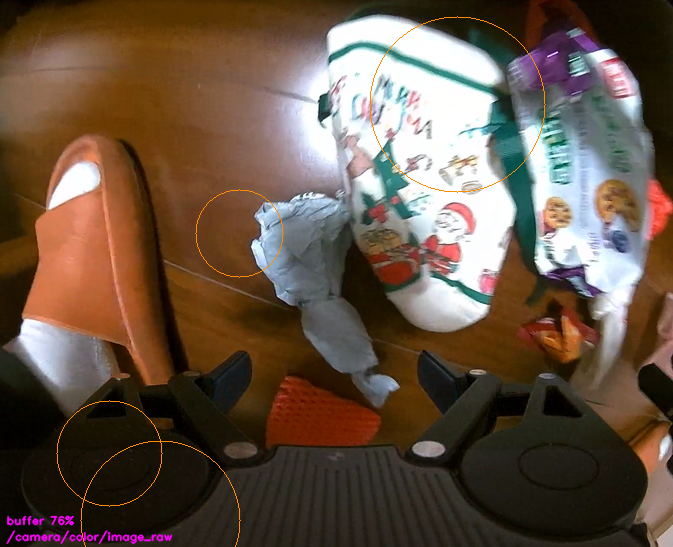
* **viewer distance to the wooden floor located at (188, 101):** 18.3cm.
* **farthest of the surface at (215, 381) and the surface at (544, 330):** The surface at (544, 330).
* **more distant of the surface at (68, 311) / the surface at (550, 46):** The surface at (68, 311).
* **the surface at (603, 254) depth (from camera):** 15.1cm.
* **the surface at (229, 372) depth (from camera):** 10.9cm.
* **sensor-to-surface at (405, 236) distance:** 15.2cm.
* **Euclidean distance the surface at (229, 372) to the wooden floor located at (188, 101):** 18.5cm.
